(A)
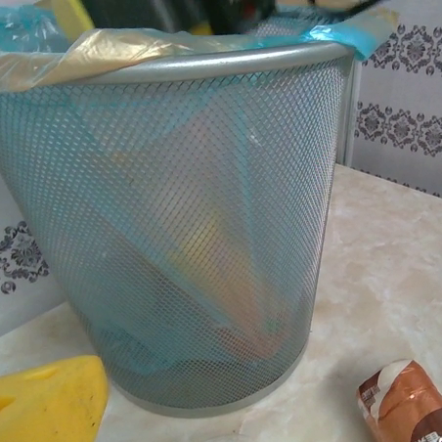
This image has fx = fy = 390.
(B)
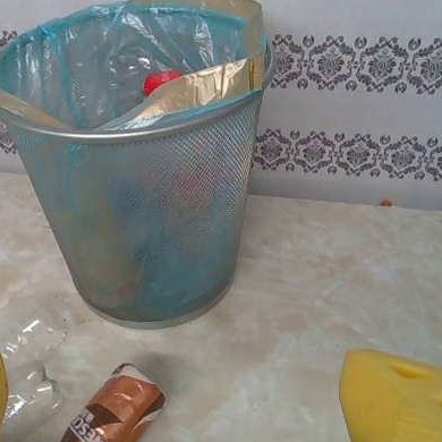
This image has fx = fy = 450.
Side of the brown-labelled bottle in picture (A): right.
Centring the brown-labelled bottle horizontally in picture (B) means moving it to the right.
